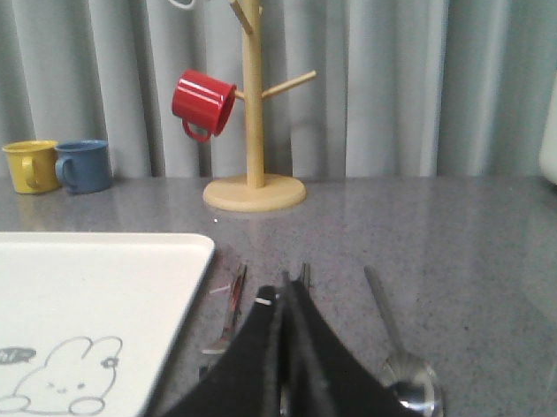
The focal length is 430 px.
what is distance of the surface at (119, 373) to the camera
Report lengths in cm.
Approximately 28.3 cm.
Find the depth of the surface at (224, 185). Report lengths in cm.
About 65.6 cm from the camera.
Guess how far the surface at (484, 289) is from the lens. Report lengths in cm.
The surface at (484, 289) sits about 37.6 cm away.
